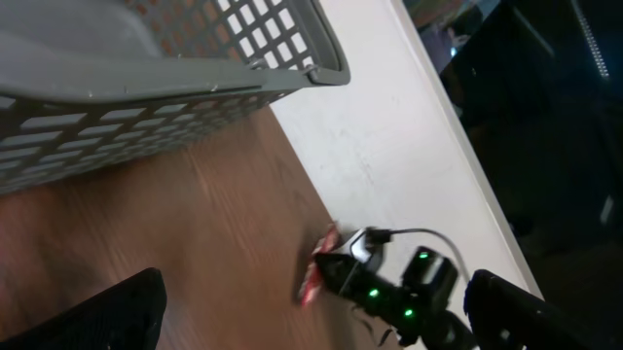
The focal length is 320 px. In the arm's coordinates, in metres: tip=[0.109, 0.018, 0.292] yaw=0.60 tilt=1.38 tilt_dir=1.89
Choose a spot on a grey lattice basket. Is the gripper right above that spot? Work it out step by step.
Grey lattice basket: at (130, 74)
Where the gripper would land: below the image
Gap right in the image ≈ -0.068 m
Gap up in the image ≈ 0.056 m
Image right, in the arm's axes = (cos(yaw), sin(yaw)) = (cos(0.60), sin(0.60)) = (0.825, 0.565)
Image up, in the arm's axes = (-sin(yaw), cos(yaw)) = (-0.565, 0.825)
Move = gap right * image right + gap up * image up = -0.068 * (0.825, 0.565) + 0.056 * (-0.565, 0.825) = (-0.088, 0.008) m
Target = tip + move = (0.109, 0.018) + (-0.088, 0.008) = (0.021, 0.026) m
Distance to move = sqrt((-0.088)^2 + 0.008^2) = 0.088 m
Lined up (within 0.02 m)? 0.088 >= 0.02, so no
